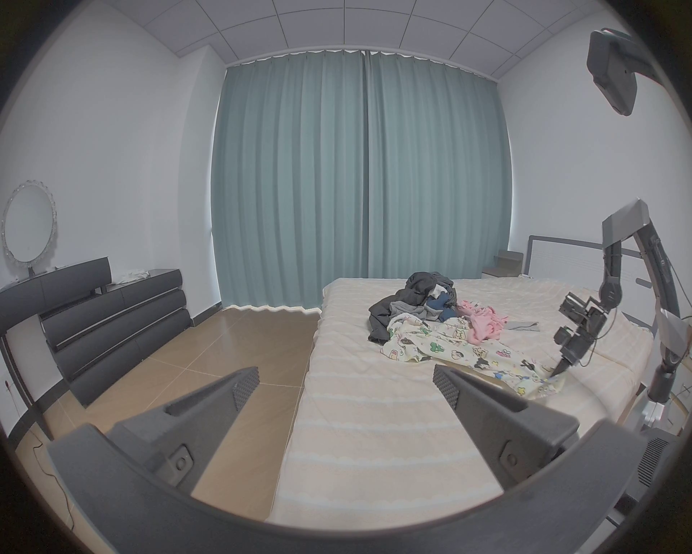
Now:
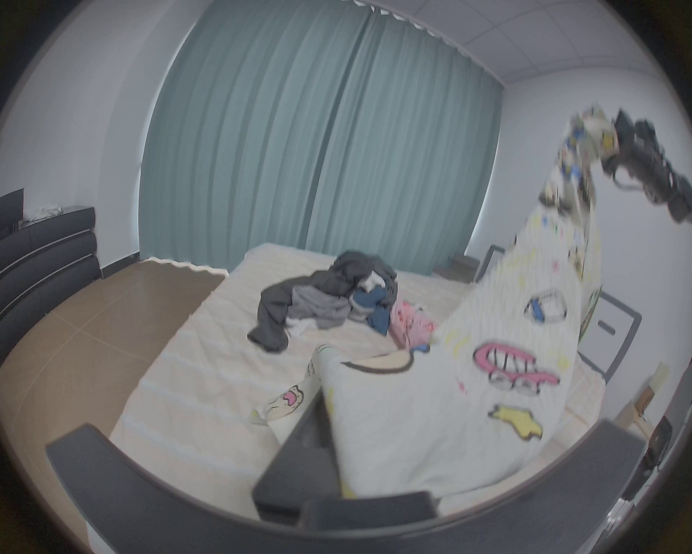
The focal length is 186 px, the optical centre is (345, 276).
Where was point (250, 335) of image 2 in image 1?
[370, 337]
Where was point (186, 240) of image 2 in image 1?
[264, 286]
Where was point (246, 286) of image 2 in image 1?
[346, 310]
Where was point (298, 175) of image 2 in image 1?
[351, 218]
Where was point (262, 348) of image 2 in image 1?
[379, 343]
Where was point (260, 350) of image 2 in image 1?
[378, 344]
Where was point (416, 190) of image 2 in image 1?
[450, 206]
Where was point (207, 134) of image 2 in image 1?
[266, 197]
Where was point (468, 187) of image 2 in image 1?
[494, 188]
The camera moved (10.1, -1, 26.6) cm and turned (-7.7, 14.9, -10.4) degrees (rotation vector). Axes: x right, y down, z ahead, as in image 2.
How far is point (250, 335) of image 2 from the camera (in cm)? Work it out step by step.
Same point in image 1: (370, 337)
Lens distortion: too large to triangulate
Depth by eye ≈ 37.2 cm
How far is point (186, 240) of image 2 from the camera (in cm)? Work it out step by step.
Same point in image 1: (264, 286)
Lens distortion: too large to triangulate
Depth by eye ≈ 131.6 cm
